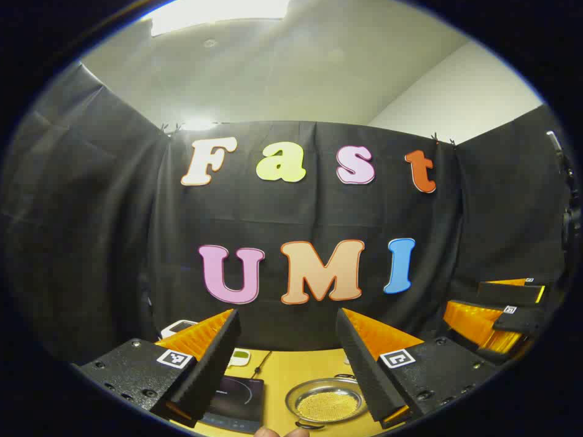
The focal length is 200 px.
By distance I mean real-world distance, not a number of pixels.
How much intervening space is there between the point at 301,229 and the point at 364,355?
2.319 ft

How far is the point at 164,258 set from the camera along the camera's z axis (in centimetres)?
77.8

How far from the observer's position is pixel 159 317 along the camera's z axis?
0.697 meters

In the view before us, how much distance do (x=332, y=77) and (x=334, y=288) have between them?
201.4 centimetres

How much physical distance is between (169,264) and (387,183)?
1.102 m

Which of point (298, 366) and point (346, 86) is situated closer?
point (298, 366)

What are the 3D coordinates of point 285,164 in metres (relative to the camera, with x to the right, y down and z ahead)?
(-0.027, -0.271, 0.839)

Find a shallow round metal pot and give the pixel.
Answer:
(327, 402)

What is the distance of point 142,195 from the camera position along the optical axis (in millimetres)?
747

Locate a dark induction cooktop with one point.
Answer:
[236,404]

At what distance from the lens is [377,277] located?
29.85 inches

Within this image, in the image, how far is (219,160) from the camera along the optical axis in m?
0.865

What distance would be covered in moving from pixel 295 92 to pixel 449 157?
165.5 cm

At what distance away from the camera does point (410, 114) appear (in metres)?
1.194

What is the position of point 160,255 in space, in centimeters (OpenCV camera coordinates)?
(-62.6, 19.4, 76.8)

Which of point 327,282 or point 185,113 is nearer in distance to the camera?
point 327,282

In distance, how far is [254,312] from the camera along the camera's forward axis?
2.404 ft

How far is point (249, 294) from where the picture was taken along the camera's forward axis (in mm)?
745

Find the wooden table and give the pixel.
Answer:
[289, 372]
